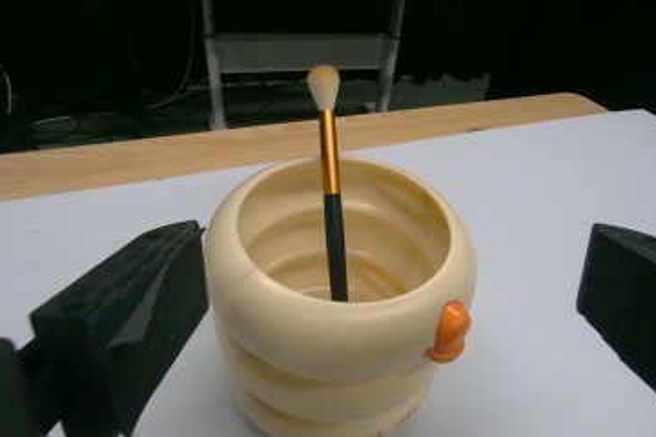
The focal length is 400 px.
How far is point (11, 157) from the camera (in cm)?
33.4
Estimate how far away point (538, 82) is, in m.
1.344
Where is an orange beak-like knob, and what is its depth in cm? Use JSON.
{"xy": [454, 325], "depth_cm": 12.5}
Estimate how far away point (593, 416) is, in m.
0.202
